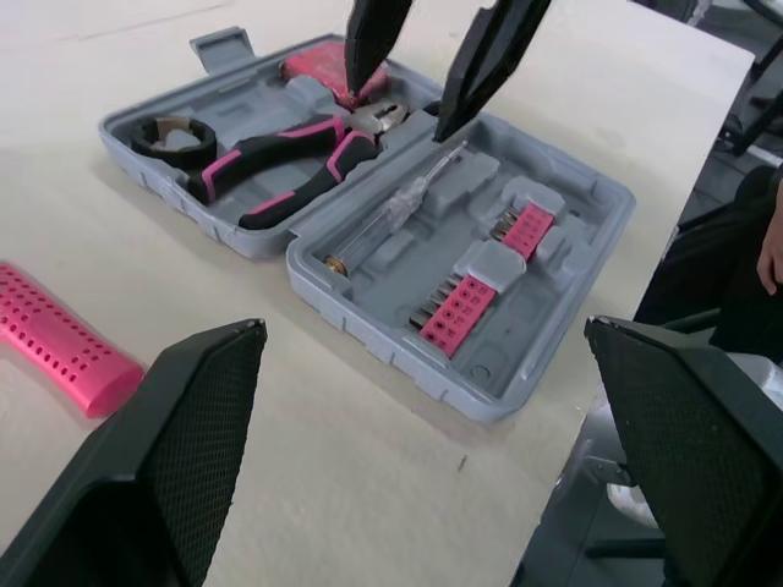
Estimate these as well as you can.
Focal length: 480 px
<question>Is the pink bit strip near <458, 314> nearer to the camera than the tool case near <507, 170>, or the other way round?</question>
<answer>the pink bit strip</answer>
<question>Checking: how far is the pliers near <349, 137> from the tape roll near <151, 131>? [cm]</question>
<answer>10.7 centimeters</answer>
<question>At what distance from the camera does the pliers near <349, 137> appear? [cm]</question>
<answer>27.5 centimeters</answer>
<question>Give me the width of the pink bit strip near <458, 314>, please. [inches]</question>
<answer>0.6 inches</answer>
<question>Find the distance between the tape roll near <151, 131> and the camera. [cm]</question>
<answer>25.8 centimeters</answer>
